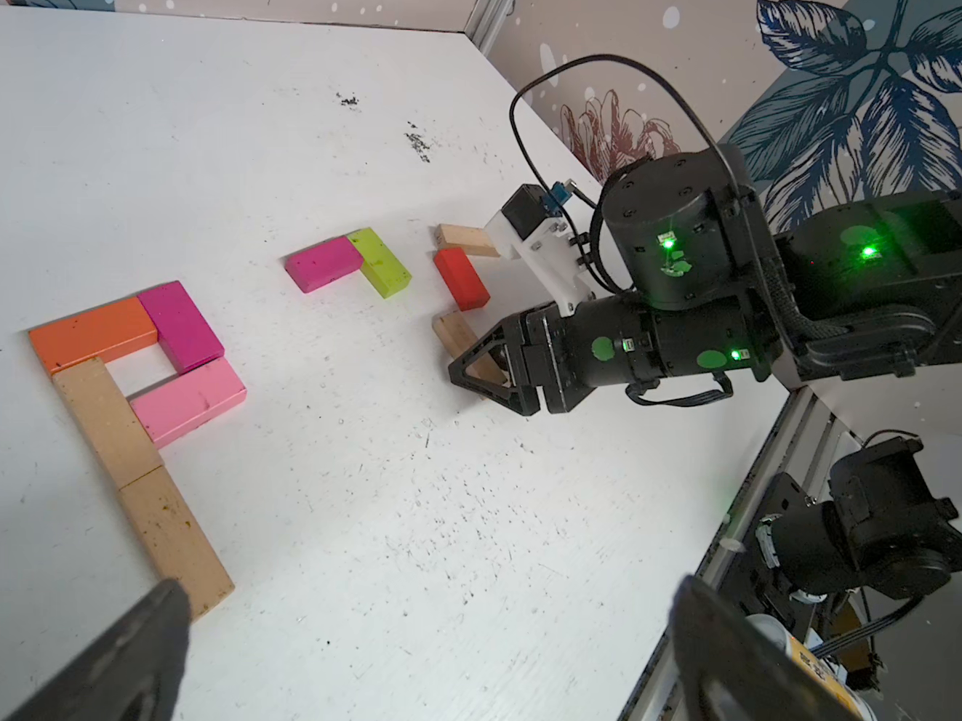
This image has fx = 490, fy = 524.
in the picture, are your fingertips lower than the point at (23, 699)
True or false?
False.
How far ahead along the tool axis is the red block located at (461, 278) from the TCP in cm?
37.1 cm.
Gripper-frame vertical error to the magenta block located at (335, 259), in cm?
5.4 cm down.
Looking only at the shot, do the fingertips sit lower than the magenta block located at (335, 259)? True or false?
True.
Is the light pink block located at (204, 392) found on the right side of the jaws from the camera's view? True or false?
False.
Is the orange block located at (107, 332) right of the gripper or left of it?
Left.
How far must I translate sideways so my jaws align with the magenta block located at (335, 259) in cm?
7.6 cm left.
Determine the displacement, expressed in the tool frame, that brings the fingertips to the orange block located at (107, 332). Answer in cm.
19.5 cm left, 5.3 cm down, 20.2 cm forward.
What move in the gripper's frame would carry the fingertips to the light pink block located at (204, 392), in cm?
13.8 cm left, 8.6 cm down, 19.0 cm forward.
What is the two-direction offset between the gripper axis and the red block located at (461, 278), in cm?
3.3 cm right, 8.8 cm down.
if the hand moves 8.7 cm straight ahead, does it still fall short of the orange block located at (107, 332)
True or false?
True.
